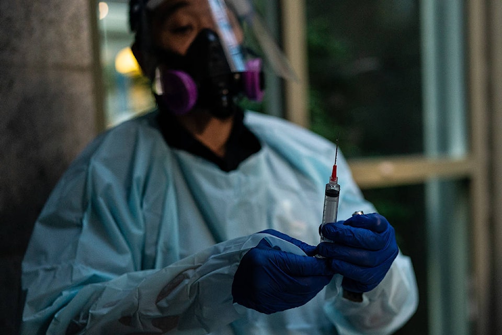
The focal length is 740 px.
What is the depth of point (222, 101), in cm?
103.3
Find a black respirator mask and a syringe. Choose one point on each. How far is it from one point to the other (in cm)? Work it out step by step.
Black respirator mask: at (204, 79), depth ≈ 102.6 cm
Syringe: at (330, 198), depth ≈ 84.7 cm
Offset in the image plane ≈ 22.0 cm
Depth offset = 102.6 - 84.7 = 17.9 cm
Total distance = √(offset in the image plane² + depth offset²) = √(22.0² + 17.9²) = 28.4 cm
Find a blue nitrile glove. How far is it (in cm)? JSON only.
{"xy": [278, 277], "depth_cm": 83.0}
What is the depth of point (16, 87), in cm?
111.6
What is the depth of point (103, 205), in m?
0.97
